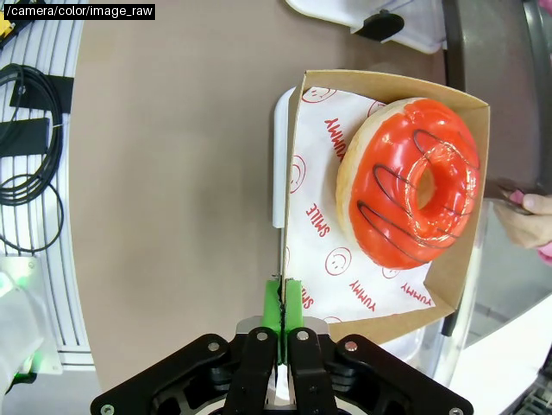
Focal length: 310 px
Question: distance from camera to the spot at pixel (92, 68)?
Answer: 30 cm

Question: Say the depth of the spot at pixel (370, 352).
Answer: 9 cm

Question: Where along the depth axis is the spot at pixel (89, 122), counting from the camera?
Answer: 31 cm

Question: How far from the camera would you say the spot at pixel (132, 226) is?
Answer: 35 cm

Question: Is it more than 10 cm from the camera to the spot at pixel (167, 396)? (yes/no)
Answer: No

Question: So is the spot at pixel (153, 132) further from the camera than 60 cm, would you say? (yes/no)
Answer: No

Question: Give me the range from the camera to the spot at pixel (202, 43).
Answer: 34 cm

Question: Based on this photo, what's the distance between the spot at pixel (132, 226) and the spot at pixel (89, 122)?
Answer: 14 cm

